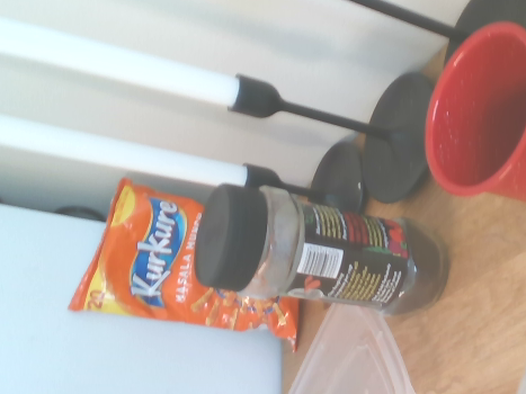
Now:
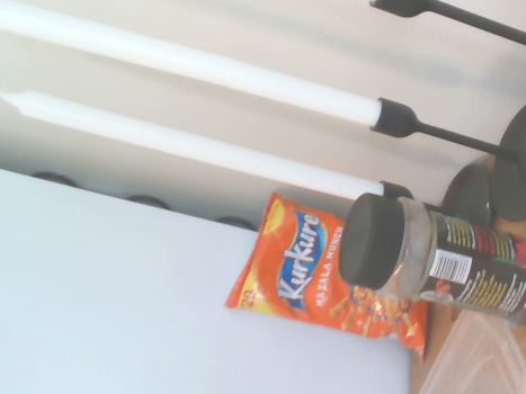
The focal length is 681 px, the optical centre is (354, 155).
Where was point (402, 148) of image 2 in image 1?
[267, 126]
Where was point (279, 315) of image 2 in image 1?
[133, 315]
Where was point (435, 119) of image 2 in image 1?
[300, 97]
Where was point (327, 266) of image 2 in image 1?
[187, 257]
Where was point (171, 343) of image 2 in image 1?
[6, 356]
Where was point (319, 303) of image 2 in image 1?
[179, 298]
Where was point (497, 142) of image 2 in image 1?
[367, 120]
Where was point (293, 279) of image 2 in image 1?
[148, 274]
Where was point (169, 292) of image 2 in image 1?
[2, 297]
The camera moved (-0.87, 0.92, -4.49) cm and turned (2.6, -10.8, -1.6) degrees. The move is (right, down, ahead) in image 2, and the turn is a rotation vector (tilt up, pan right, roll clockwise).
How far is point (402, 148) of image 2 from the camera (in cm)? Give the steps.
In image 1: (267, 126)
Lens distortion: small
With the camera's turn undone = (267, 126) rotated by (-2.6, 10.8, 1.6) degrees = (396, 156)
Parallax in y = 156 − 148 = 8 px, too small to triangulate
Depth ≈ 69.5 cm
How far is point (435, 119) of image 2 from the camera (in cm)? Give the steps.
In image 1: (300, 97)
Lens distortion: small
With the camera's turn undone = (300, 97) rotated by (-2.6, 10.8, 1.6) degrees = (430, 128)
Parallax in y = 128 − 119 = 9 px, too small to triangulate
Depth ≈ 64.2 cm
